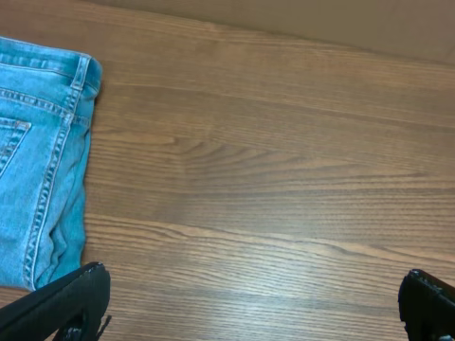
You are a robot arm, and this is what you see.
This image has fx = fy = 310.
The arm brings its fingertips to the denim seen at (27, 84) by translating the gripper 28 centimetres left, 0 centimetres up and 31 centimetres forward.
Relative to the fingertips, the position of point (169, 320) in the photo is lower.
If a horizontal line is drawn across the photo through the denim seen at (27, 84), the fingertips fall below it.
